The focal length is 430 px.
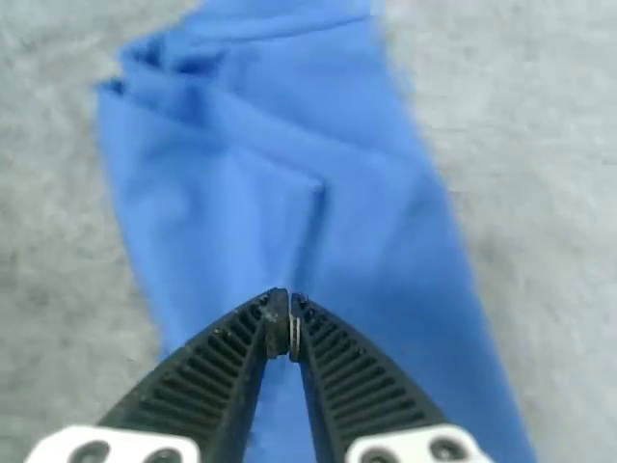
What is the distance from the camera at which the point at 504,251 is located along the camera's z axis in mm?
198

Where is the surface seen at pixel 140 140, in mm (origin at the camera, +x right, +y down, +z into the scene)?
(-63, -32, 154)

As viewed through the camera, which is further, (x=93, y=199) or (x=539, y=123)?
(x=539, y=123)

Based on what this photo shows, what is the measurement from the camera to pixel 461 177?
19.1cm

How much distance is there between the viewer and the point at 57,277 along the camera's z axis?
17.0 cm

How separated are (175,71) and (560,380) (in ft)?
0.723

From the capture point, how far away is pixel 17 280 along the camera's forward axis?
0.168m

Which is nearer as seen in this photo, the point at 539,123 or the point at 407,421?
the point at 407,421

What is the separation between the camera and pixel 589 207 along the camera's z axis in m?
0.202

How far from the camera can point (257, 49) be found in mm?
170

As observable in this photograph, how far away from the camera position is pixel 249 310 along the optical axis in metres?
0.119

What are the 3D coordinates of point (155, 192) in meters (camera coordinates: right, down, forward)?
(-0.058, -0.014, 0.155)

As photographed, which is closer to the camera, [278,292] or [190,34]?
[278,292]

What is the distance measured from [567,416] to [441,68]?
0.581ft

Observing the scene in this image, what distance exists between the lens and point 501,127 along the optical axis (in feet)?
0.626

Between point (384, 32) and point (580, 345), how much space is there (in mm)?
172

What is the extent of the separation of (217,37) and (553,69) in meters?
0.144

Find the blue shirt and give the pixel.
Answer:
(290, 174)
